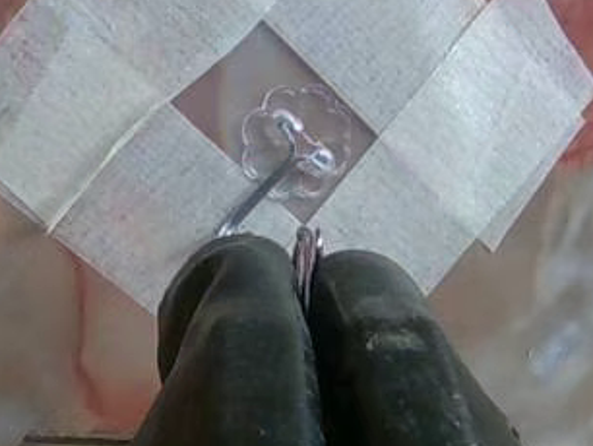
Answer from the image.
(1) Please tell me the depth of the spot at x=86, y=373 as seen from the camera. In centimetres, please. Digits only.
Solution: 15.5
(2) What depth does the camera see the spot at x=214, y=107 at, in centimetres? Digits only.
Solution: 14.8
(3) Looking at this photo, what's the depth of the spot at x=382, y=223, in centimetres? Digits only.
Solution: 16.6
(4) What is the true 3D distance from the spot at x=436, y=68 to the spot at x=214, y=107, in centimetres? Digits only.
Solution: 4.6
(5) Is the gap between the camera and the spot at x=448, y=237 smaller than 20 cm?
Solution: yes
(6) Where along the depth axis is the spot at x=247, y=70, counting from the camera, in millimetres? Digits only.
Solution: 148
